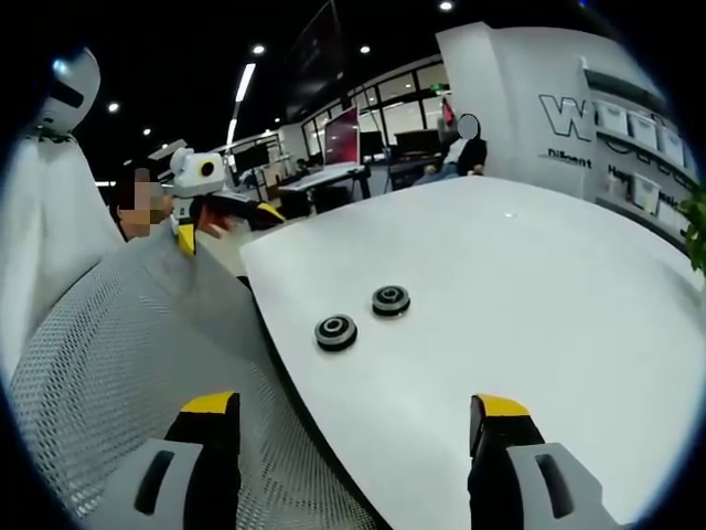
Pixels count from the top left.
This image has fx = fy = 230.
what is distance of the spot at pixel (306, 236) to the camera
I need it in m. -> 0.527
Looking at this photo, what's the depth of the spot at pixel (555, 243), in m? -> 0.310
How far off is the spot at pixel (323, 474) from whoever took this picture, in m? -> 0.125
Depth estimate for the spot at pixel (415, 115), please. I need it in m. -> 2.659
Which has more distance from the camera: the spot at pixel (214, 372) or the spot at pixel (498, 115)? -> spot at pixel (498, 115)
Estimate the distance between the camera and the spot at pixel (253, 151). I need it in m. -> 2.636
